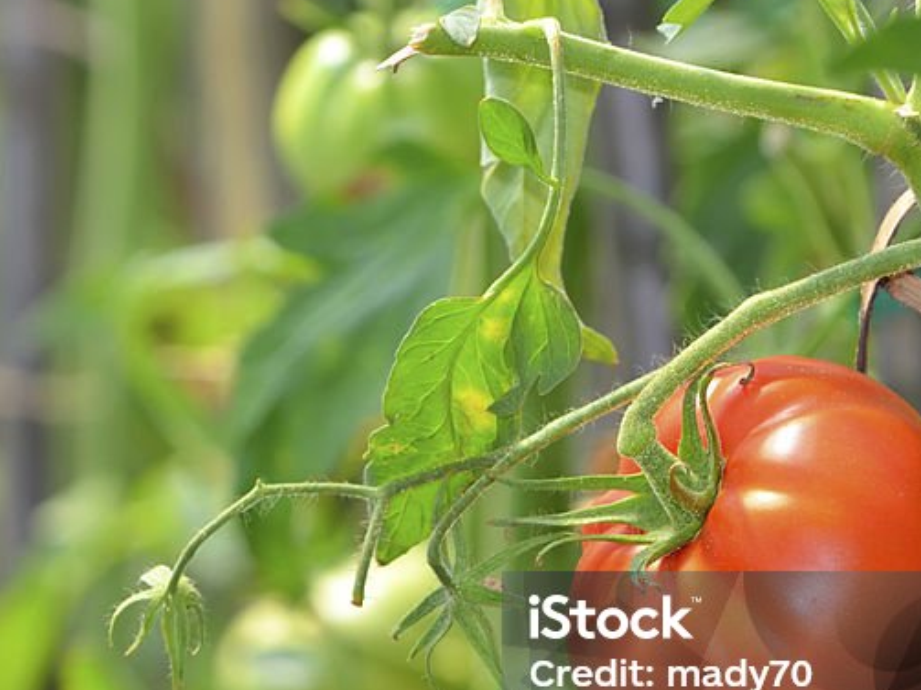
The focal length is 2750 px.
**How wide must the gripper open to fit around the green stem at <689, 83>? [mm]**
6mm.

